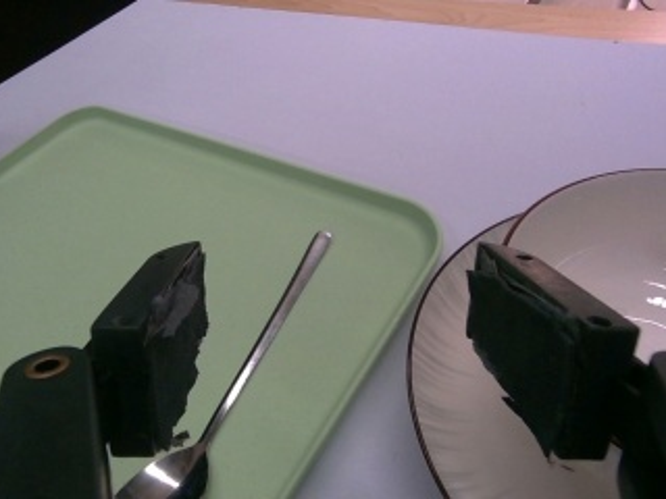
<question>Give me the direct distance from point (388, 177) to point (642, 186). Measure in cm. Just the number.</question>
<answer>14.9</answer>
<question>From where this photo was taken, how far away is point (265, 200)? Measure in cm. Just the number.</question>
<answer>30.5</answer>
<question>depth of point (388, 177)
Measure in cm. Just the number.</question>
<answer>30.5</answer>
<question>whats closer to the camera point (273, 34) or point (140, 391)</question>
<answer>point (140, 391)</answer>
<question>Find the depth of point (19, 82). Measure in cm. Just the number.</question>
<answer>50.6</answer>
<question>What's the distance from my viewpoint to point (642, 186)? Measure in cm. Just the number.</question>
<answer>18.4</answer>
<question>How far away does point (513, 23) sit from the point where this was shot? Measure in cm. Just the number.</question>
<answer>44.8</answer>
